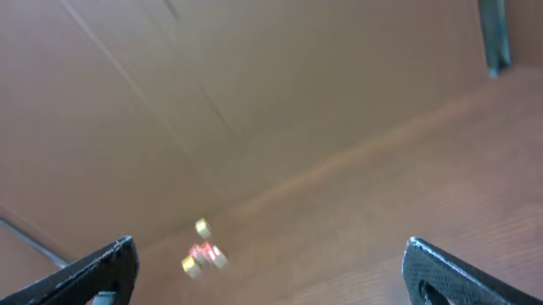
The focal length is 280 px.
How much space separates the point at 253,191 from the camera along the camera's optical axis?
2.803ft

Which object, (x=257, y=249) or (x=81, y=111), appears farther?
(x=81, y=111)

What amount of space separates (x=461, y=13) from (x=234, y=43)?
0.523 metres

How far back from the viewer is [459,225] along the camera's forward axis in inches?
17.90

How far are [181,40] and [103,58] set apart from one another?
0.644ft

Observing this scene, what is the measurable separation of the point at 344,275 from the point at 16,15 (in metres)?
0.878

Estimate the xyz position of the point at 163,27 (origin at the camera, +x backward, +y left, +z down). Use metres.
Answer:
(-0.623, 0.241, -0.283)

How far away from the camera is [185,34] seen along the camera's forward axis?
631mm

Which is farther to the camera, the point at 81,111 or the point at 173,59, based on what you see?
the point at 81,111

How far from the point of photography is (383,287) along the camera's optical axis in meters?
0.443

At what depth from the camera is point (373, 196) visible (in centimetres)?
60.2

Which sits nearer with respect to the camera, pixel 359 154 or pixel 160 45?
pixel 160 45

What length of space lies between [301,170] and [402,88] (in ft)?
1.148

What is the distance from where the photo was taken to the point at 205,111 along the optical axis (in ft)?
2.378

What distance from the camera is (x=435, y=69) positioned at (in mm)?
684

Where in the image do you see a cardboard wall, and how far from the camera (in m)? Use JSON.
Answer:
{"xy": [280, 93], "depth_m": 0.706}

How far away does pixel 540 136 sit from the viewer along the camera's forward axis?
503mm

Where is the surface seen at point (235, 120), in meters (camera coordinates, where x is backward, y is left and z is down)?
(-0.739, 0.090, -0.082)
